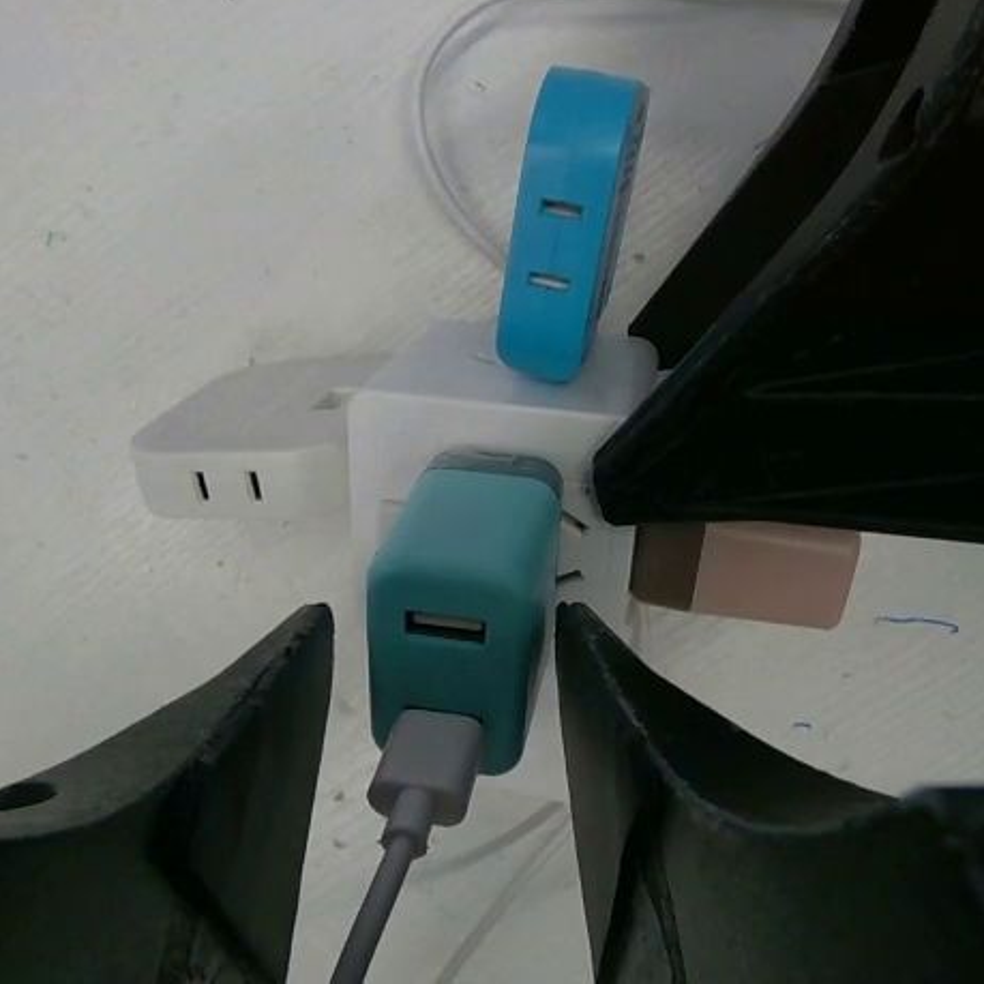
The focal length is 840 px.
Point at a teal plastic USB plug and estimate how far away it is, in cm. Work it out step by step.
Position in the image: (461, 575)
Edges: (367, 600), (549, 620)
Size in the image = sqrt((549 - 367)^2 + (620 - 600)^2) = 183 px
Actual size ≈ 2.7 cm
Depth = focal length * actual size / size in the image = 840 * 2.7 / 183 = 12.4 cm
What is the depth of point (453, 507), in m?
0.13
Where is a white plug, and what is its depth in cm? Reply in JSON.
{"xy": [247, 449], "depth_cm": 17.7}
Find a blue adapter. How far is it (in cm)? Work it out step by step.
Position in the image: (586, 136)
Edges: (536, 377), (597, 74)
Size in the image = sqrt((597 - 536)^2 + (377 - 74)^2) = 309 px
Actual size ≈ 5.3 cm
Depth = focal length * actual size / size in the image = 840 * 5.3 / 309 = 14.4 cm
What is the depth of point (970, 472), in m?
0.13
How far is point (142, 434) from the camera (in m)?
0.19
